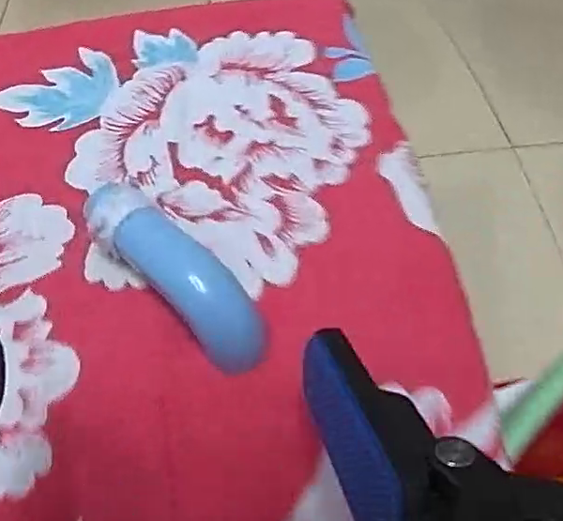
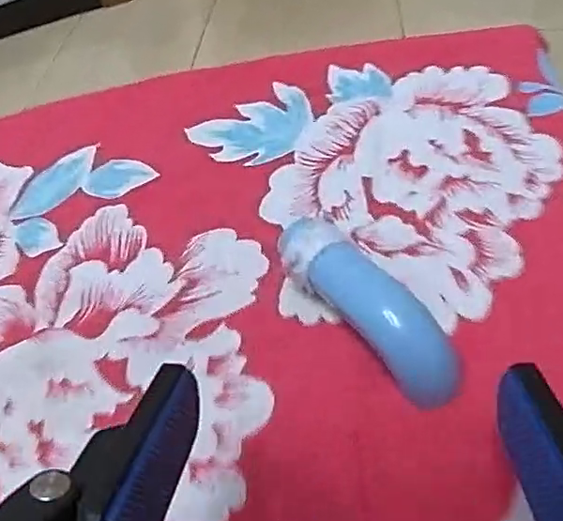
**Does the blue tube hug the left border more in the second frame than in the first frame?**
No.

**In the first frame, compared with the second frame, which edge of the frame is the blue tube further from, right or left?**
Right.

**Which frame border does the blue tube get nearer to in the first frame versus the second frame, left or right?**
Left.

